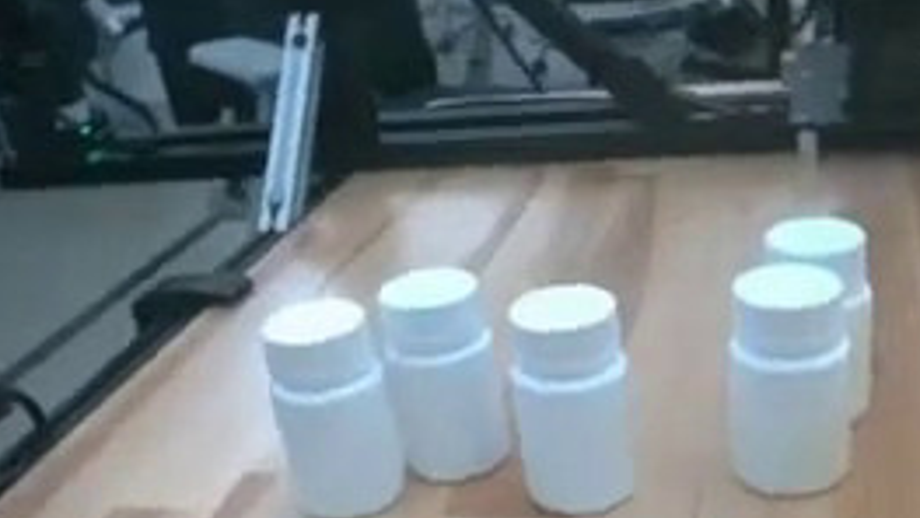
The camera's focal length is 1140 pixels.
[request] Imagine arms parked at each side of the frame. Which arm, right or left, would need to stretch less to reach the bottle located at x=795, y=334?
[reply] Right.
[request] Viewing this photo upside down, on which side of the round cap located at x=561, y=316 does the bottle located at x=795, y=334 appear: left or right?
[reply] Left.
